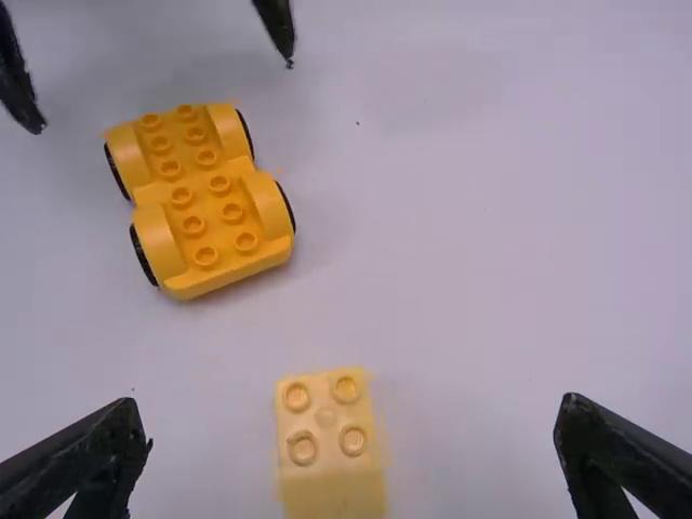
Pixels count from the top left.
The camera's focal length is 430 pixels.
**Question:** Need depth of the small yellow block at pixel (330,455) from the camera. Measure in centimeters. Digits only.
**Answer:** 12.7

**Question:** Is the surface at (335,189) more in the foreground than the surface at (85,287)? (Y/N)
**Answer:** N

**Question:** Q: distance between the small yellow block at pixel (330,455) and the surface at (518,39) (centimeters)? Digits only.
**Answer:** 29.9

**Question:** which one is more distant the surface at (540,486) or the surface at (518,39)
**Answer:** surface at (518,39)

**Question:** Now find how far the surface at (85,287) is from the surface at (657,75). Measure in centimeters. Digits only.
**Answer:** 36.6

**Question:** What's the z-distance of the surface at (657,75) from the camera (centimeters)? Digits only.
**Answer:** 28.6

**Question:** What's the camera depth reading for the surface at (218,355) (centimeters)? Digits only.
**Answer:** 16.3

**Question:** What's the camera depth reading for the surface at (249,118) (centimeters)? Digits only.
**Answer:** 23.1

